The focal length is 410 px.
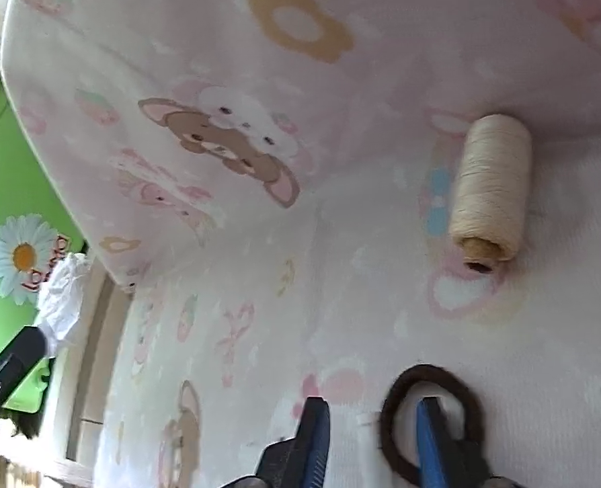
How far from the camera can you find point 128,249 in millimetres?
328

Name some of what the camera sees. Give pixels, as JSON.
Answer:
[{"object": "brown hair tie", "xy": [388, 421]}]

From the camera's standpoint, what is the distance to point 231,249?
0.257 m

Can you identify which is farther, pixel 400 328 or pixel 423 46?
pixel 400 328

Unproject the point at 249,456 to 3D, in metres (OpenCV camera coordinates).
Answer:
(-0.026, 0.095, 0.170)

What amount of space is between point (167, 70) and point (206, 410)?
16.9 cm

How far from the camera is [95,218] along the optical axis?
29.5 centimetres

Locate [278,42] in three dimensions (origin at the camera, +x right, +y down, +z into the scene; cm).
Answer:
(-1.0, -6.9, 13.0)

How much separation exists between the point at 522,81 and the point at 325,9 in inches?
2.52

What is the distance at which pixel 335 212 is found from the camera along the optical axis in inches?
7.69

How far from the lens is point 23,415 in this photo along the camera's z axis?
45.4 cm

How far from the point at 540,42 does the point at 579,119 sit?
0.034 m

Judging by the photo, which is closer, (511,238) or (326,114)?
(511,238)

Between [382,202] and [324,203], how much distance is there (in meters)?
0.037

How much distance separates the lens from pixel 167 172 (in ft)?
0.804

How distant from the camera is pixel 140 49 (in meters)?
0.150

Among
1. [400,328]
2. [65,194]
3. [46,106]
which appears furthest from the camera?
[65,194]

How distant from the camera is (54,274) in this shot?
0.626 feet
